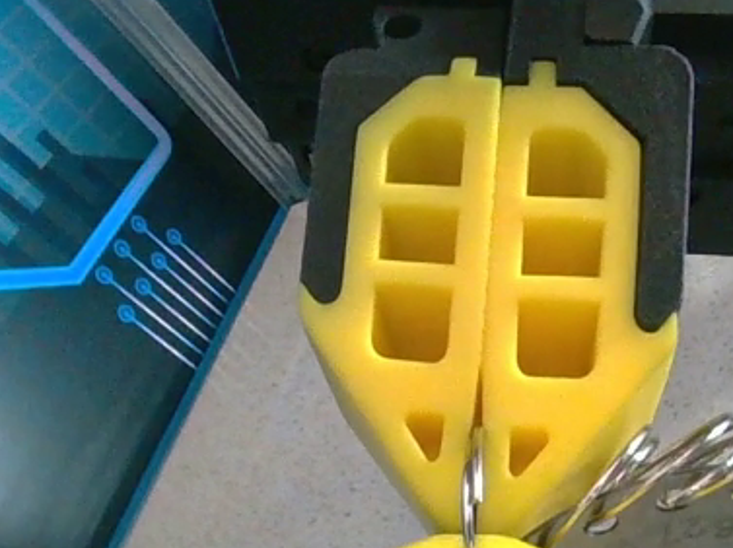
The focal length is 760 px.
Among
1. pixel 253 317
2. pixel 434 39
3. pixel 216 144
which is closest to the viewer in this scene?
pixel 434 39

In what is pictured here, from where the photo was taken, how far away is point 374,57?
114 mm

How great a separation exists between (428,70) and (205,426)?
65.1 centimetres

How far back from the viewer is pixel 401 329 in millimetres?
105

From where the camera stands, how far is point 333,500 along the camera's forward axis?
540mm

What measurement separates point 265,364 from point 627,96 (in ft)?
2.13

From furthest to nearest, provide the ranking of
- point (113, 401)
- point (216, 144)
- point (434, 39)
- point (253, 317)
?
point (216, 144) > point (253, 317) > point (113, 401) > point (434, 39)

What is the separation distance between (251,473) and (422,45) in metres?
0.55

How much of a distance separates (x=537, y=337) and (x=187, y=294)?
0.78 metres

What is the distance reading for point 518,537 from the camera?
93 mm

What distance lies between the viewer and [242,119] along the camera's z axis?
0.93 m

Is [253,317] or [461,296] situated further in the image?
[253,317]

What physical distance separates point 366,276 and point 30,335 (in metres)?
0.67

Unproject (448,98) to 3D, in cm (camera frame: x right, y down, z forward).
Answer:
(1.2, -2.5, 10.7)

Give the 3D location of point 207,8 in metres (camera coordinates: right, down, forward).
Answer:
(-0.169, -0.285, 0.849)

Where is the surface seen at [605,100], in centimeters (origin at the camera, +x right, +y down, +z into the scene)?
(3.3, -2.4, 10.2)

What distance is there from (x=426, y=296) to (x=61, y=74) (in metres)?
0.79

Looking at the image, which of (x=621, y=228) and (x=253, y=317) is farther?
(x=253, y=317)

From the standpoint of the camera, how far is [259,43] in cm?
13.5

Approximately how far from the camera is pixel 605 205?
97mm

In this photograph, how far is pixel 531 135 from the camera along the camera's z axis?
4.04 inches

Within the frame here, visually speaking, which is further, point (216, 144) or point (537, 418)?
point (216, 144)

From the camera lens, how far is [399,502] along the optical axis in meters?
0.50
